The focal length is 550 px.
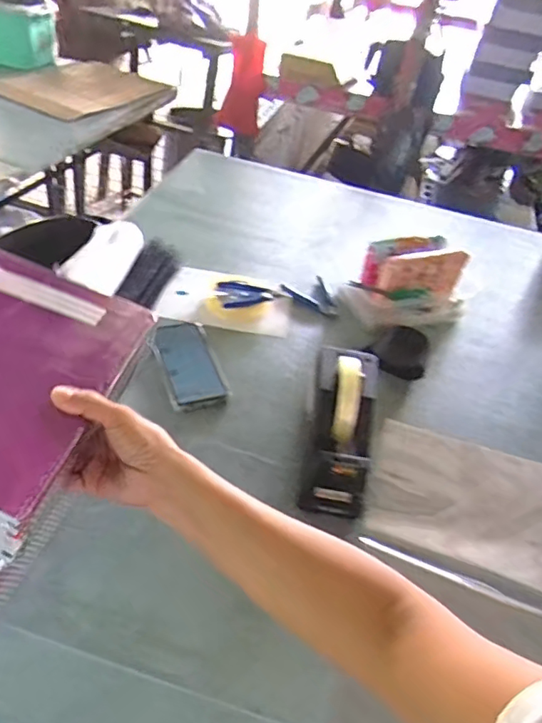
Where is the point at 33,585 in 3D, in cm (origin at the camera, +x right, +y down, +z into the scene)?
(-22.9, 21.6, 53.4)

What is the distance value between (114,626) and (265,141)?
8.655 feet

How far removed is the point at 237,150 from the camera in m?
2.545

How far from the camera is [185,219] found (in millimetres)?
1215

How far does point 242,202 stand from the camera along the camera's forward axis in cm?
141.5

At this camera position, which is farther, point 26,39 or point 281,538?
point 26,39

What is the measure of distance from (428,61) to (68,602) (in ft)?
6.323

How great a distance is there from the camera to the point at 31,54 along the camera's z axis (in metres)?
2.065

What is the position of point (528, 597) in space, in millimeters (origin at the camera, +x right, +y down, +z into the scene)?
(287, 263, 617)

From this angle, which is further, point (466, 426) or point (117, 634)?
point (466, 426)

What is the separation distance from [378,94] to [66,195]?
1.552 metres

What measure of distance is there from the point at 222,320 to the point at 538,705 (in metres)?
0.698

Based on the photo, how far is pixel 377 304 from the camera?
90.5cm

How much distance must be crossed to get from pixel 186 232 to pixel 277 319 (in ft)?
1.437

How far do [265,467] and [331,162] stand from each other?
1640mm

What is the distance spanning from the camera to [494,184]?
2544 millimetres

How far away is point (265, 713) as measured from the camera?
48.3 cm

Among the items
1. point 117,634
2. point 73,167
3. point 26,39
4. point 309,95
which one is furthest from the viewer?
point 73,167

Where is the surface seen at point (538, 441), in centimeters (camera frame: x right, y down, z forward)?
(38.3, 11.4, 79.0)

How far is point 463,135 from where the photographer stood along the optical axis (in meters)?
2.280

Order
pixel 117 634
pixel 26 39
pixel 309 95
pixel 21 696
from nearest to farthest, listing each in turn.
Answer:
pixel 21 696
pixel 117 634
pixel 26 39
pixel 309 95

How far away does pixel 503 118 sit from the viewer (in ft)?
6.986

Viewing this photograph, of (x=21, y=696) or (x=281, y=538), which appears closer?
(x=281, y=538)
